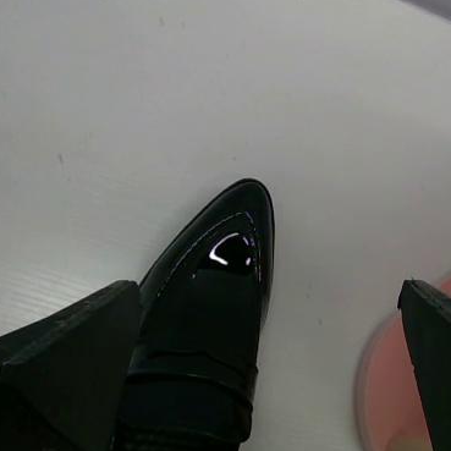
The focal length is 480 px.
Q: the black loafer near x=185, y=406 less than 2.6 inches from the end effector fingertips
Answer yes or no.
A: No
